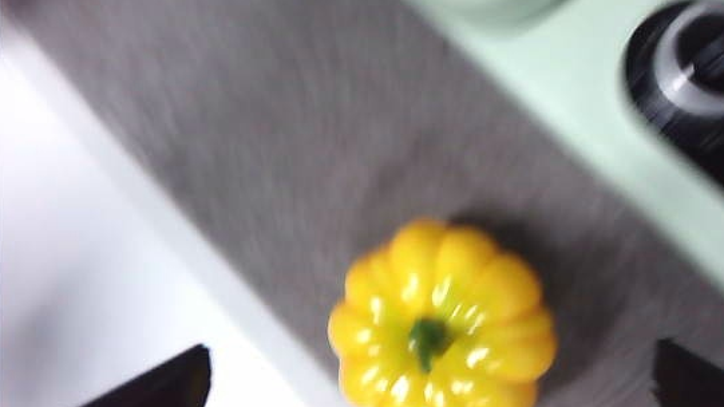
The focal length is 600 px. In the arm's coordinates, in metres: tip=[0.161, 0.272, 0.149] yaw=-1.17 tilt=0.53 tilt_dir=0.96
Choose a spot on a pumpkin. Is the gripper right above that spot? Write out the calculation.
Pumpkin: pixel (440, 332)
Going straight down, the gripper lands at: (507, 322)
Gap right in the picture ~ -0.023 m
Gap up in the picture ~ -0.005 m
Picture right, in the arm's axes = (cos(yaw), sin(yaw)) = (cos(-1.17), sin(-1.17)) = (0.390, -0.921)
Picture up, in the arm's axes = (-sin(yaw), cos(yaw)) = (0.921, 0.390)
Move = gap right * picture right + gap up * picture up = -0.023 * (0.390, -0.921) + (-0.005) * (0.921, 0.390) = (-0.014, 0.019) m
Target = tip + move = (0.161, 0.272) + (-0.014, 0.019) = (0.147, 0.291) m
Distance to move = sqrt((-0.014)**2 + 0.019**2) = 0.024 m
Lined up (within 0.02 m)? 0.024 >= 0.02, so no
